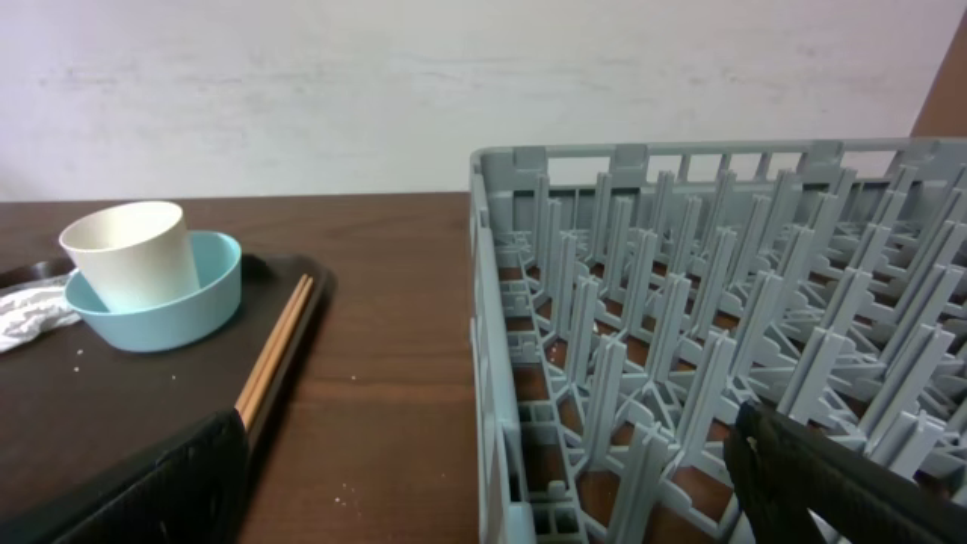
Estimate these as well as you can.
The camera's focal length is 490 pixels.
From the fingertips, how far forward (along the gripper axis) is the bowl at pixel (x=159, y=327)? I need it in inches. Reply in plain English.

Along the gripper's pointing direction, the bowl at pixel (x=159, y=327) lies ahead of the fingertips by 8.7 in.

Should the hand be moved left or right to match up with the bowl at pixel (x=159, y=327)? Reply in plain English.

For alignment with the bowl at pixel (x=159, y=327), the direction of travel is left.

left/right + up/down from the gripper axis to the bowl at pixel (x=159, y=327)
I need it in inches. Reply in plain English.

To line the gripper up with the bowl at pixel (x=159, y=327) in its own frame, it should move 8.9 in to the left and 4.2 in down.

